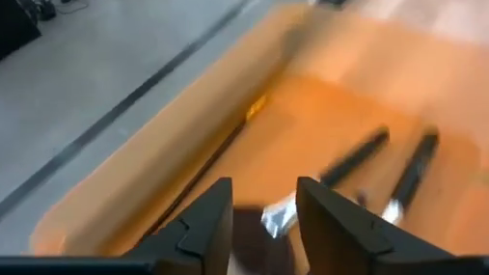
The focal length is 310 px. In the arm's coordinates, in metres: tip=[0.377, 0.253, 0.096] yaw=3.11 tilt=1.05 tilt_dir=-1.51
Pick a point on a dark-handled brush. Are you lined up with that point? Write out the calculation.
Dark-handled brush: pixel (261, 261)
Going straight down, the gripper lands at: (283, 270)
Offset right in the image ~ -0.012 m
Offset up in the image ~ 0.005 m
Image right, in the arm's axes = (cos(yaw), sin(yaw)) = (cos(3.11), sin(3.11)) = (-1.000, 0.032)
Image up, in the arm's axes = (-sin(yaw), cos(yaw)) = (-0.032, -1.000)
Move = offset right * image right + offset up * image up = -0.012 * (-1.000, 0.032) + 0.005 * (-0.032, -1.000) = (0.012, -0.005) m
Target = tip + move = (0.377, 0.253) + (0.012, -0.005) = (0.389, 0.248) m
Distance to move = sqrt(0.012**2 + (-0.005)**2) = 0.013 m
Lined up (within 0.02 m)? 0.013 < 0.02, so yes
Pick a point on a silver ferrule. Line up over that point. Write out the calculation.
Silver ferrule: pixel (279, 217)
Going straight down, the gripper lands at: (283, 270)
Offset right in the image ~ 0.001 m
Offset up in the image ~ 0.032 m
Image right, in the arm's axes = (cos(yaw), sin(yaw)) = (cos(3.11), sin(3.11)) = (-1.000, 0.032)
Image up, in the arm's axes = (-sin(yaw), cos(yaw)) = (-0.032, -1.000)
Move = offset right * image right + offset up * image up = 0.001 * (-1.000, 0.032) + 0.032 * (-0.032, -1.000) = (-0.002, -0.032) m
Target = tip + move = (0.377, 0.253) + (-0.002, -0.032) = (0.375, 0.221) m
Distance to move = sqrt((-0.002)**2 + (-0.032)**2) = 0.032 m
Lined up to begin with (within 0.02 m)? 0.032 >= 0.02, so no
